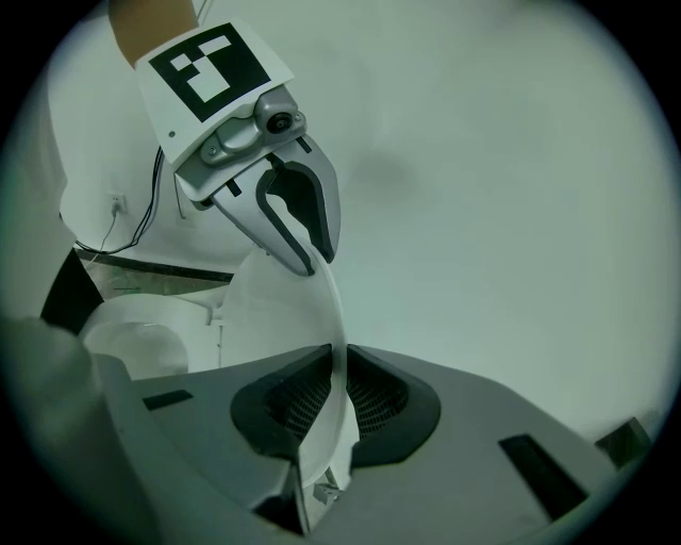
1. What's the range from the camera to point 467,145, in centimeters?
I'd say 29.9 centimeters.
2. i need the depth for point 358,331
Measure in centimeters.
I'd say 51.8 centimeters.
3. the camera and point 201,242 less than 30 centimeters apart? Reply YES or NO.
NO
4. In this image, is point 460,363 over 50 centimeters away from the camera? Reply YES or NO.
NO
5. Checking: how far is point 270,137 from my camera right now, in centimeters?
Maybe 8.7 centimeters.
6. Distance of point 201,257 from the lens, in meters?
Approximately 0.658 meters.
